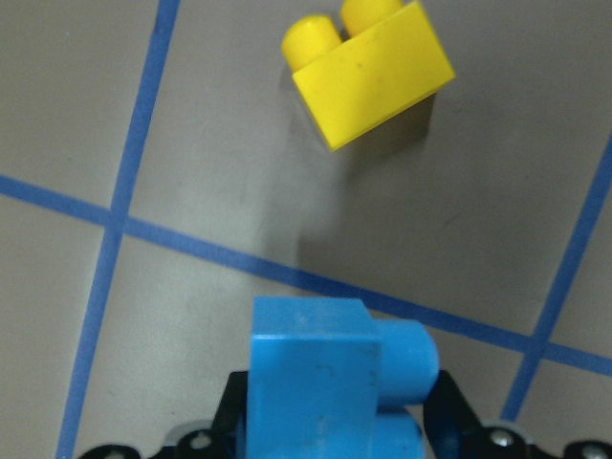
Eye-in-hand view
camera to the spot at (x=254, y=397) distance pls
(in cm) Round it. Roughly 12 cm from the viewpoint.
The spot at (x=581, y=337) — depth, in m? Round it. About 0.24 m from the camera.
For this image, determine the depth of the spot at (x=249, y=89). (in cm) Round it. Around 23 cm.
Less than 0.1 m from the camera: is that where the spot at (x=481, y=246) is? No.
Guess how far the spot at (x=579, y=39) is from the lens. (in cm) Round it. Maybe 22 cm.
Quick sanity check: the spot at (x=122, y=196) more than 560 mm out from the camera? No.
